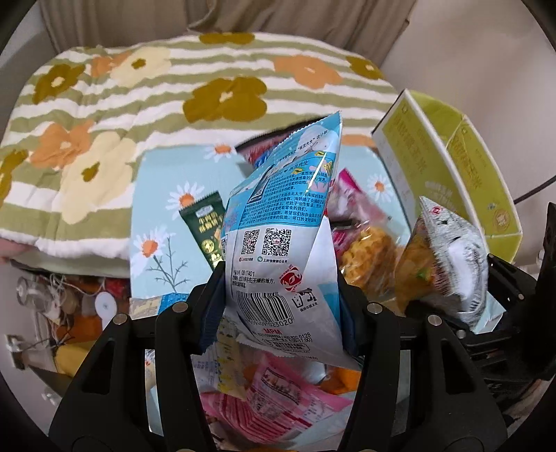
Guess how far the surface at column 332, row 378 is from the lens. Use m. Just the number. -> 0.188
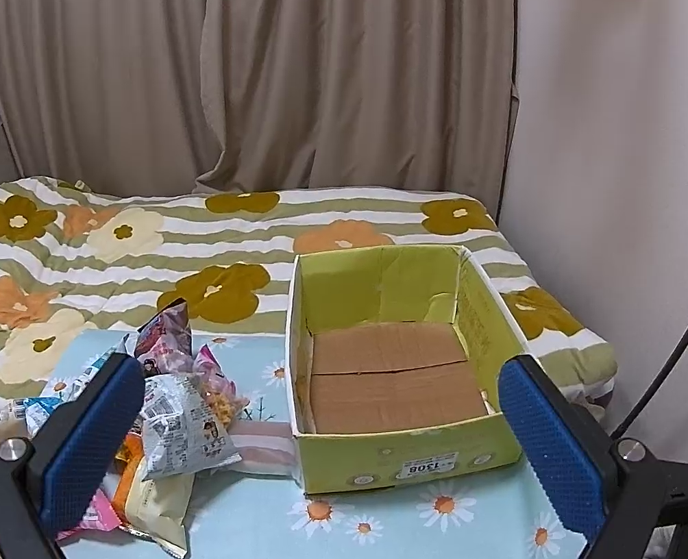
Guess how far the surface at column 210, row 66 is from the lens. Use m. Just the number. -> 1.254
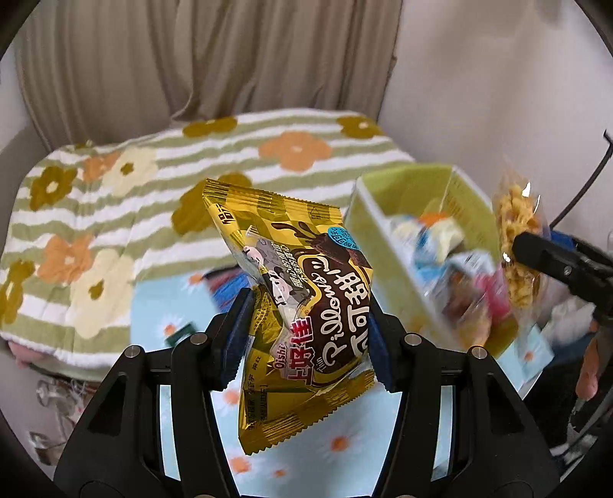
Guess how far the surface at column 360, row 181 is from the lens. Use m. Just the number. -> 0.335
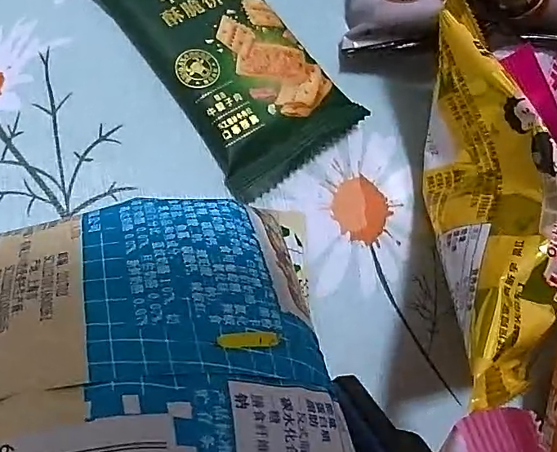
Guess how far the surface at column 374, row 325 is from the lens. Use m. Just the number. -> 0.164
